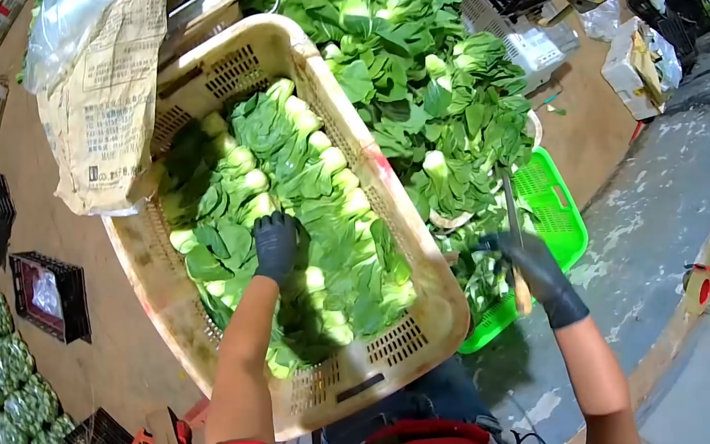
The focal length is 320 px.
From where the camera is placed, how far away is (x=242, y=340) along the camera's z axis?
378 mm

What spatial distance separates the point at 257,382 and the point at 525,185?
4.133ft

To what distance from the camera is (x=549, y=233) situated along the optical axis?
122.7 centimetres

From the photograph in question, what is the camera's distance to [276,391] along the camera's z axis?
2.040 ft

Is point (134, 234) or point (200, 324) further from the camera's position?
point (200, 324)

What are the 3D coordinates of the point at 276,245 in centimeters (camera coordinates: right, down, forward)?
(-14.4, 4.5, 57.3)

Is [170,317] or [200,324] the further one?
[200,324]

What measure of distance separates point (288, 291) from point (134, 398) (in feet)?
4.97

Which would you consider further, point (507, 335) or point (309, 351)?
point (507, 335)

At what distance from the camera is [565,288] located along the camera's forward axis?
326 millimetres

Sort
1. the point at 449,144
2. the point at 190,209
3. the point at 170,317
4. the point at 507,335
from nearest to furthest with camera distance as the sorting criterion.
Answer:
the point at 170,317 < the point at 190,209 < the point at 449,144 < the point at 507,335

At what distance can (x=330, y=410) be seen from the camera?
49.9 cm

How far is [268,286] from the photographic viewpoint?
19.48 inches

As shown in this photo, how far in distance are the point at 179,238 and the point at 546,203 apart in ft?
4.27

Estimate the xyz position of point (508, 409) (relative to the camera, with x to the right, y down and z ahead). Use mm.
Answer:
(428, 554, 724)

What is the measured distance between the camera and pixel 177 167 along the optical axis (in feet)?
2.05

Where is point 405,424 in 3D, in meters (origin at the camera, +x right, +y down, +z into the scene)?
(0.072, 0.309, 0.406)

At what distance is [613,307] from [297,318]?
2.975 ft

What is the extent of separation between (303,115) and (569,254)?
1.16 metres

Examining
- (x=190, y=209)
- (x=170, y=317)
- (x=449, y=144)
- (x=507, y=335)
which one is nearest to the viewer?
(x=170, y=317)

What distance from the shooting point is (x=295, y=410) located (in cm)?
53.4

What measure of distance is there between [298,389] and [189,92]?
2.113ft

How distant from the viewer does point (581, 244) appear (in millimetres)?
1017
